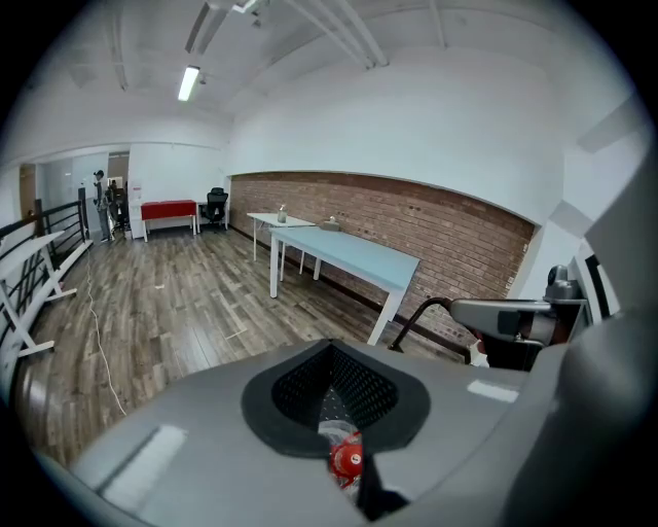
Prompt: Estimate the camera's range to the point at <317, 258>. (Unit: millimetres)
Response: 2008 millimetres.

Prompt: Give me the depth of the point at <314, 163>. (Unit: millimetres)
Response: 1710 millimetres.

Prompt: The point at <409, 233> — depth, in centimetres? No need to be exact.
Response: 135 centimetres.

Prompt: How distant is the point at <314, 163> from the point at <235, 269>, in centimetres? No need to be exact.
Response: 173 centimetres.

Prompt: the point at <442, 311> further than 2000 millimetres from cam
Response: No.

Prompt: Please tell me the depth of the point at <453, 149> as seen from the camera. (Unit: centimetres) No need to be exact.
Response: 87 centimetres.

